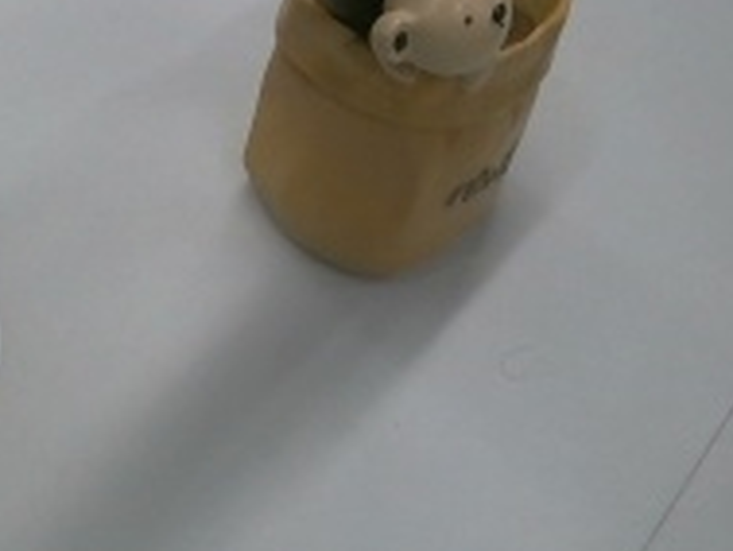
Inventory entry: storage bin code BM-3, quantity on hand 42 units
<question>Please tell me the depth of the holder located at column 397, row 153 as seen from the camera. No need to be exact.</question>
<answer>around 21 cm</answer>
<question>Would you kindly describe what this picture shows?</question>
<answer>A tan, cup-like container with dark markings on its side and a pale, rounded figure with dark spots at its rim stands on a white surface, casting a soft shadow.</answer>
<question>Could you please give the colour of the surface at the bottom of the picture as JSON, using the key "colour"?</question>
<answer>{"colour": "white"}</answer>
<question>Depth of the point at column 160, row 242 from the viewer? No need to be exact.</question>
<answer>around 25 cm</answer>
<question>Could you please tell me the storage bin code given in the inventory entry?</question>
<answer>BM-3</answer>
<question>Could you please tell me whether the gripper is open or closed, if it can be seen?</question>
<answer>No gripper is clearly visible</answer>
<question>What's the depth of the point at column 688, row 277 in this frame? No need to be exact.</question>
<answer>around 27 cm</answer>
